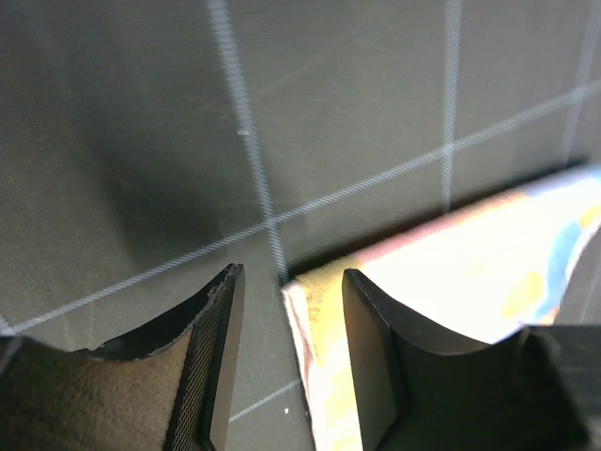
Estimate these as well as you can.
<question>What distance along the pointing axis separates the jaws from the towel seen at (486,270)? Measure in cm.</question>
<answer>Around 5.2 cm</answer>
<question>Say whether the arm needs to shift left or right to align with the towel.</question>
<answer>Right</answer>
